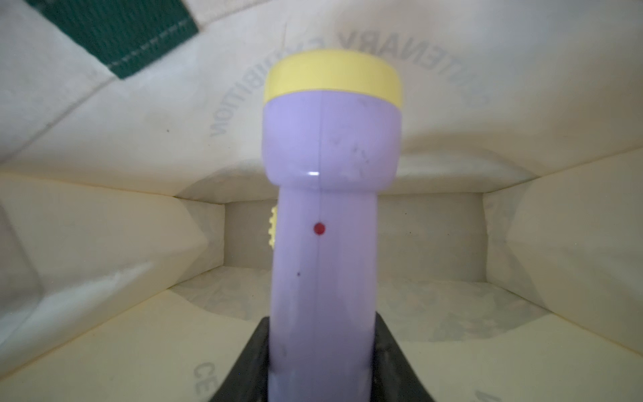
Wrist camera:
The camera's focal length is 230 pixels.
### Order pixel (576,92) and the lilac flashlight seen at (323,243) by distance to the camera: which is closest?
a. pixel (576,92)
b. the lilac flashlight seen at (323,243)
b

### how far away is pixel (560,270) from the camera in this shot
a. 7.7 centimetres
b. 4.2 centimetres
c. 14.3 centimetres
d. 26.4 centimetres
c

### Straight-line distance, pixel (559,359) to the lilac flashlight seen at (323,243)?
a. 9.0 centimetres
b. 4.5 centimetres
c. 36.3 centimetres
d. 18.1 centimetres
d

### Estimate the distance that separates pixel (181,133) and pixel (311,123).
a. 5.9 centimetres
b. 1.7 centimetres
c. 11.1 centimetres
d. 3.2 centimetres
c

### what is distance of pixel (559,359) to the camera
a. 5.4 centimetres
b. 13.7 centimetres
c. 3.4 centimetres
d. 8.6 centimetres
b

